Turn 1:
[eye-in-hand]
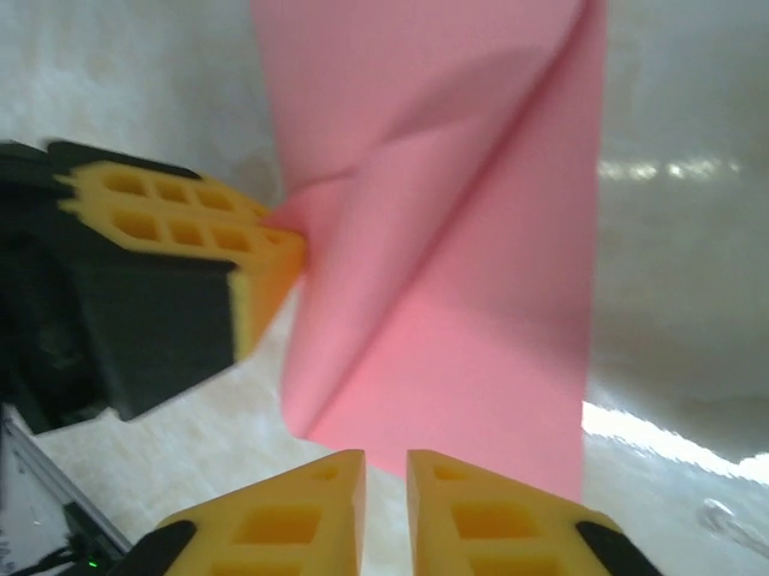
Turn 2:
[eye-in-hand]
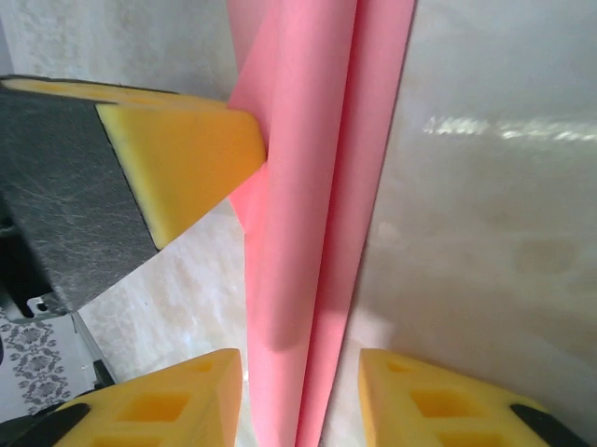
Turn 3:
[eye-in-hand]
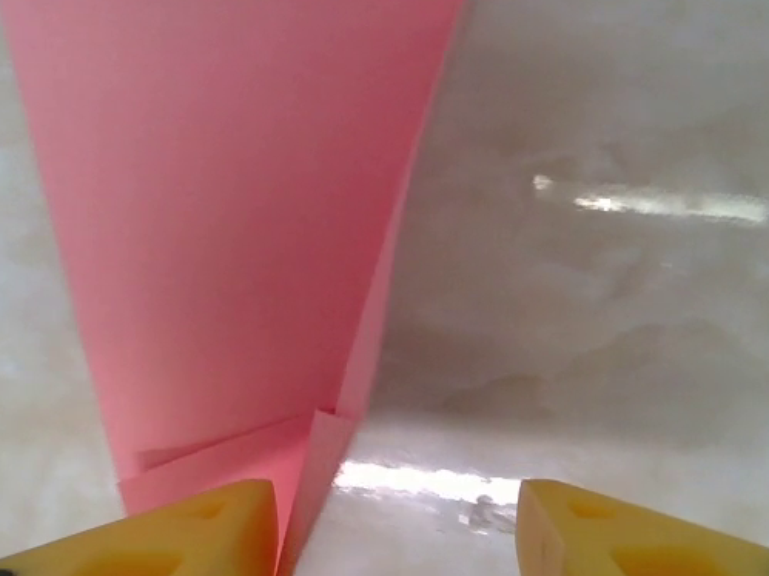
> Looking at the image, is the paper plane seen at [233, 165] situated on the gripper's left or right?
left
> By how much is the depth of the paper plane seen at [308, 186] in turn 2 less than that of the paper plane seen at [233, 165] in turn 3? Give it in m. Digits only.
0.025
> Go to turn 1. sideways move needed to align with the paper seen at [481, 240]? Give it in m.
0.022 right
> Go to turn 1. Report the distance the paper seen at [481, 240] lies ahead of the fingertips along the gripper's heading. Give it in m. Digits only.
0.038
